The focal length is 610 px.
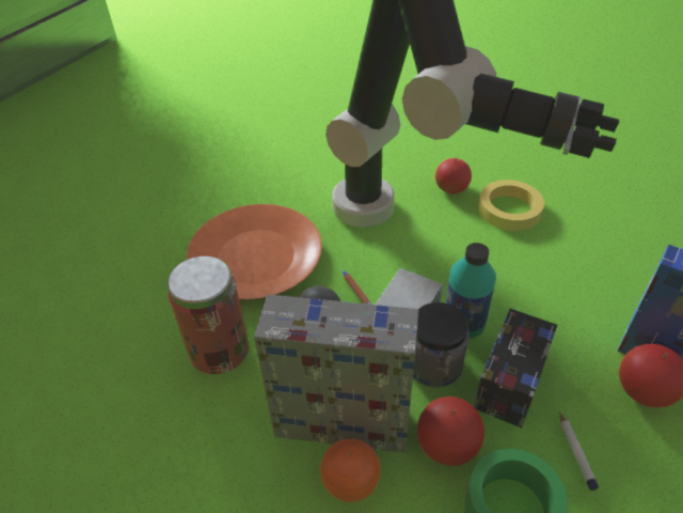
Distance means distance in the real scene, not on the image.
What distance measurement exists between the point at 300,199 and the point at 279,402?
0.474 meters

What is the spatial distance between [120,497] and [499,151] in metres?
0.879

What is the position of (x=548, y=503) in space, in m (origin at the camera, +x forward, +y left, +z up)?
(0.682, -0.230, -0.275)

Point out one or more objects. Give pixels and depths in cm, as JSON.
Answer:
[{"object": "marker", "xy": [578, 453], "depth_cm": 73.4}, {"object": "plate", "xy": [260, 247], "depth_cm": 100.7}, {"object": "jar", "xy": [208, 314], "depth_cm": 74.6}]

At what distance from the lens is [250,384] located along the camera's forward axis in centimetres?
82.7

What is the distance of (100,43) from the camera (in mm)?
1527

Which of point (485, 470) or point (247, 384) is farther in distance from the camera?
point (247, 384)

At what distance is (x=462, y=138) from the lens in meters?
1.217

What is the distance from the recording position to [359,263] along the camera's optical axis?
981 millimetres

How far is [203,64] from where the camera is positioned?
1457mm

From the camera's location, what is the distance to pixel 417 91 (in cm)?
72.0

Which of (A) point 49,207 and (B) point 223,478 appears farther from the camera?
(A) point 49,207

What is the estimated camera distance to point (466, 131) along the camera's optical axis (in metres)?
1.232

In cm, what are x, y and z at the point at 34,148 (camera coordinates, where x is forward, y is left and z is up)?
(123.1, 61.7, 21.8)

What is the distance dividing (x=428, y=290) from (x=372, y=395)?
25.7 cm

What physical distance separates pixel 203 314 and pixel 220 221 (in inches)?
12.58

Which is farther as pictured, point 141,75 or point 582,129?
point 141,75

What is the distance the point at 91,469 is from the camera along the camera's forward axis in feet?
2.449
